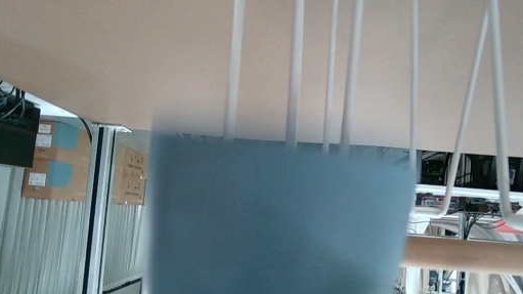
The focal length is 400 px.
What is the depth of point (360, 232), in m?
0.095
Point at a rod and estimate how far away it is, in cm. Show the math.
Location: (516, 260)
Edge pixels: (509, 274), (511, 243)
Apparent size = √((511 − 509)² + (274 − 243)²) = 31 px
Actual size ≈ 1.3 cm
Depth = focal length × actual size ÷ apparent size = 400 × 1.3 ÷ 31 = 16.8 cm
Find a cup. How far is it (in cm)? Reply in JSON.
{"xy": [271, 274], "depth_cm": 9.3}
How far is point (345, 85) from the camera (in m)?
0.434
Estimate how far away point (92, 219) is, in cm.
84.4
